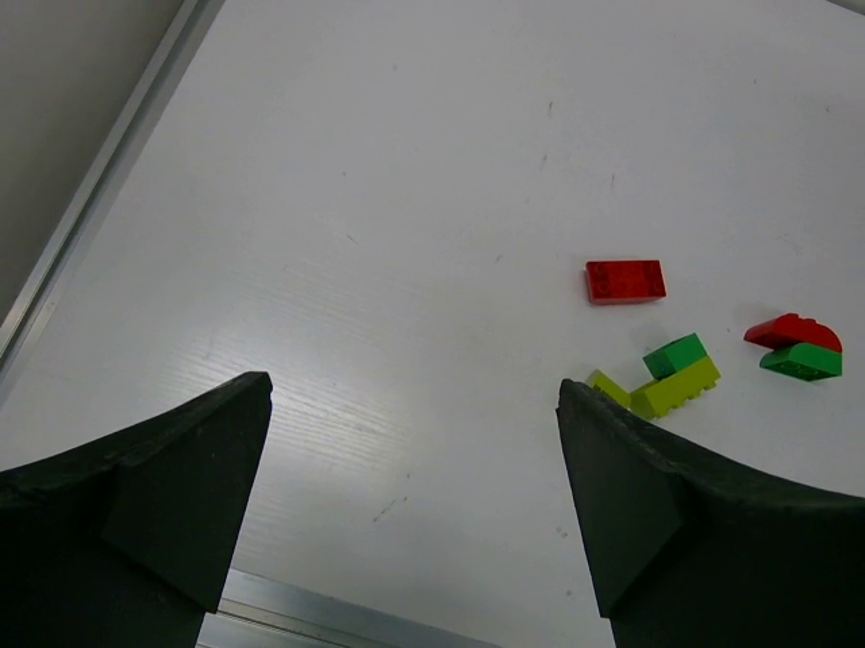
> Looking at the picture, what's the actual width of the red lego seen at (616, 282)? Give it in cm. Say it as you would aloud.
three centimetres
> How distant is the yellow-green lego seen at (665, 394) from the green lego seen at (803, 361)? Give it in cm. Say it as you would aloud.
twelve centimetres
